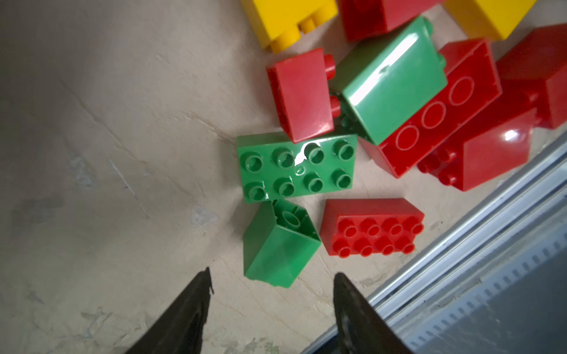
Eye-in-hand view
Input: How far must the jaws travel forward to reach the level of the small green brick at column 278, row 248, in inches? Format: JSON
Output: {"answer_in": 0.9}
